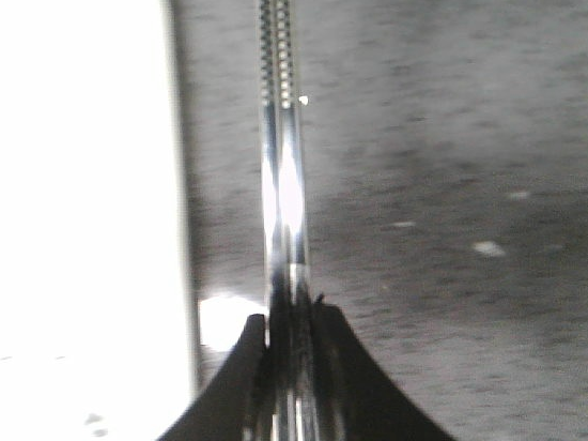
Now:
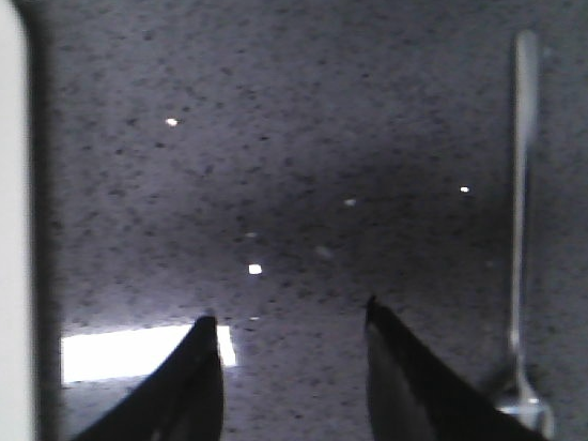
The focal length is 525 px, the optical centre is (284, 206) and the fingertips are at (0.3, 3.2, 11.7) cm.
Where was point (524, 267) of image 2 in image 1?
out of view
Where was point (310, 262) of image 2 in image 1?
[472, 259]
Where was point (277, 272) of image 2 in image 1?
[434, 266]
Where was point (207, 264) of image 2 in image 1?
[359, 252]
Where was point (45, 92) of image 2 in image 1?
[182, 64]
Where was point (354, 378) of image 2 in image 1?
[524, 390]
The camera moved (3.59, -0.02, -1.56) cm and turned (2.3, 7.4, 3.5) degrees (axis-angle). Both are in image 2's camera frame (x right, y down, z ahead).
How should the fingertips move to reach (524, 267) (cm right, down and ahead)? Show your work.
Match in image 1: out of view, so can't triangulate
Depth ~ 21.6 cm
Right of the camera = (x - centre x) * depth / focal length = (524 - 284) * 21.6 / 525 = 9.9 cm
Down from the camera = (y - centre y) * depth / focal length = (267 - 206) * 21.6 / 525 = 2.5 cm
Offset = (right, down, depth) - fingertips = (9.9, 2.5, 21.6) - (0.3, 3.2, 11.7) = (9.6, -0.7, 9.9) cm
If I closed now, would that point be between the fingertips? no
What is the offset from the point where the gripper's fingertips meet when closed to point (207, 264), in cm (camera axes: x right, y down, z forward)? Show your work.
Match in image 1: (359, 252)
Lens distortion: small
Without the rotation = (359, 252) rotated by (-2.3, -7.4, -3.5) degrees = (294, 270)
Shift in x = 294 - 207 = 87 px
Pixels from centre = 294 - 284 = 10 px
Depth = (focal length * move right - pixels from centre * move ahead) / shift = (525 * 3.59 - 10 * (-1.56)) / 87 = (1884.75 - (-15.6)) / 87 = 1900.35 / 87 = 21.8 cm
Right of the camera = (x - centre x) * depth / focal length = (207 - 284) * 21.8 / 525 = -3.2 cm
Down from the camera = (y - centre y) * depth / focal length = (264 - 206) * 21.8 / 525 = 2.4 cm
Offset = (right, down, depth) - fingertips = (-3.2, 2.4, 21.8) - (0.3, 3.2, 11.7) = (-3.5, -0.8, 10.1) cm
If I closed now, would that point be between the fingertips? no
